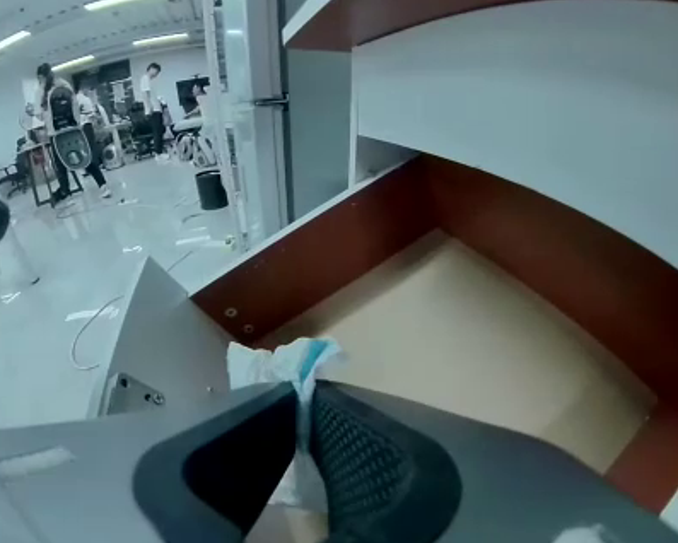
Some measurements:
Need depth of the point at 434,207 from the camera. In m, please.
about 0.283 m
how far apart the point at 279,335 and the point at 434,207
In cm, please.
about 23.0 cm
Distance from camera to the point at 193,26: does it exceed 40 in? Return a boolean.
true
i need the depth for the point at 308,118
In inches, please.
about 14.8 in
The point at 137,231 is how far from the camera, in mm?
about 1379 mm
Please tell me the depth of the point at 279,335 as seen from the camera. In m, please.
about 0.288 m
